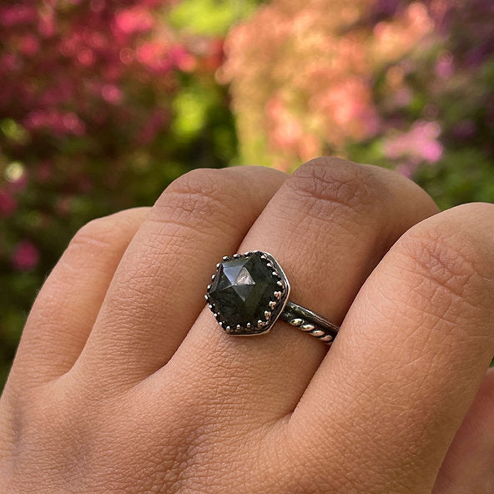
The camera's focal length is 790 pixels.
Is the camera more than 6.4 cm away from the bezel setting at (x=265, y=311)?
=> Yes.
Please compute the straight-line distance between the ring at (x=259, y=299) and the faceted stone at (x=243, y=289). (Unit: centimeters)
=> Roughly 0.3 cm in a straight line.
In terms of distance to the camera, which is greater: the spot at (x=183, y=415) or the spot at (x=57, y=327)?
=> The spot at (x=57, y=327), by depth.
Depth reading at the faceted stone at (x=243, y=289)? (Unit: centimeters)
=> It's 11.7 cm away.
